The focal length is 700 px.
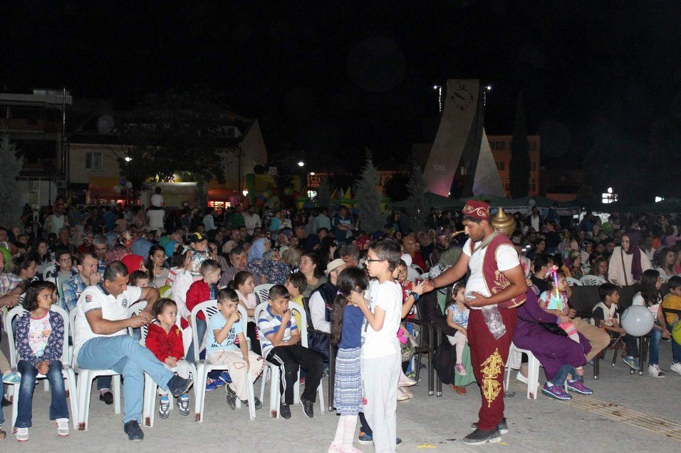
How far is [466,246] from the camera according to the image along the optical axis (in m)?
5.92

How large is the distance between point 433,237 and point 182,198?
110ft

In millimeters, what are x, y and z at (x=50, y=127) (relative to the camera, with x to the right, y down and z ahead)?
(-21079, -7217, 50685)

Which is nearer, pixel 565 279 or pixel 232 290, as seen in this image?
pixel 232 290

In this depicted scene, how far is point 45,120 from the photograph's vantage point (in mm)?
51310

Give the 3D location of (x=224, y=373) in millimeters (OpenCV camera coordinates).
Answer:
(-1105, 1404, 6661)

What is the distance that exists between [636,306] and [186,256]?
5149mm

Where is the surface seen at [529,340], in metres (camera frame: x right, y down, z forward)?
(1.89, 1.14, 6.98)

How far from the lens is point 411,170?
73.8 m

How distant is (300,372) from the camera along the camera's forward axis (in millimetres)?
6949

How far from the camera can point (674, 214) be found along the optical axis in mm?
29236

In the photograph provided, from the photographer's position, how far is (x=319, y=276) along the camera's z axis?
25.9 feet

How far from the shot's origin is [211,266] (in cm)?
695

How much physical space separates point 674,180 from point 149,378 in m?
46.0

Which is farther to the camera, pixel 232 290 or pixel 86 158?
pixel 86 158

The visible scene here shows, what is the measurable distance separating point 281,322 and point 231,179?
44043 mm

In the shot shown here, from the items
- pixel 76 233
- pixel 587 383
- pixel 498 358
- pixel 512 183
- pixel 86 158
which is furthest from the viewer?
pixel 512 183

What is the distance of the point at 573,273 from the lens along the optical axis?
11330 mm

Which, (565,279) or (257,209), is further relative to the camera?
(257,209)

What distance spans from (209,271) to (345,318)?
2.17m

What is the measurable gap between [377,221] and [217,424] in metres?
15.5

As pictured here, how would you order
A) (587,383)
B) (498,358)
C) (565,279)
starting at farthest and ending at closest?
(565,279)
(587,383)
(498,358)

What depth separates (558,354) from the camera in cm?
690
